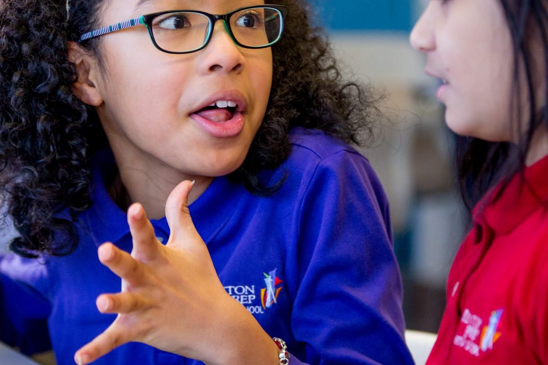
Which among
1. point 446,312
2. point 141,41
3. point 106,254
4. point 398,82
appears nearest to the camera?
point 106,254

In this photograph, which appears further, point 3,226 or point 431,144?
point 431,144

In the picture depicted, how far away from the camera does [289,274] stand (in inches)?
43.5

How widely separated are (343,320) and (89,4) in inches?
19.8

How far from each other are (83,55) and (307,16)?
34cm

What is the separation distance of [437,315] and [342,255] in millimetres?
2380

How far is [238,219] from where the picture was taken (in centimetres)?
114

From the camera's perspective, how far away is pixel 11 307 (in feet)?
4.60

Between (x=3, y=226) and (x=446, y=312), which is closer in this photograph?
(x=446, y=312)

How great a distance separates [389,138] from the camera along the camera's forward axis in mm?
3459

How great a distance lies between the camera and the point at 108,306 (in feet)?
2.56

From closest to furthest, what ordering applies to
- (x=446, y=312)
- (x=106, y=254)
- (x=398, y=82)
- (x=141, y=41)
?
(x=106, y=254) < (x=446, y=312) < (x=141, y=41) < (x=398, y=82)

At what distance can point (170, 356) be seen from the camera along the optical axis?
3.71ft

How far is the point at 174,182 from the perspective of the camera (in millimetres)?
1238

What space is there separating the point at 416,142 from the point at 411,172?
124 mm

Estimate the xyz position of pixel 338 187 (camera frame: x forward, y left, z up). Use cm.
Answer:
(109, -7, -1)

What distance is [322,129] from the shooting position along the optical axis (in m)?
1.25

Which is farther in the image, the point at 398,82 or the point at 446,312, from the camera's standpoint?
the point at 398,82

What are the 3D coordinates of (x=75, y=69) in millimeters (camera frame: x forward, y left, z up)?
(1229, 251, 143)

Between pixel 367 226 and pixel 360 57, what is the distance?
3390 mm

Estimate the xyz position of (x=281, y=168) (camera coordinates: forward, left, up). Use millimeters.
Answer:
(1154, -8, 16)

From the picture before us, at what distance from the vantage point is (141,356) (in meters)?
1.16

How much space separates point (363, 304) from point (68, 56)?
50cm
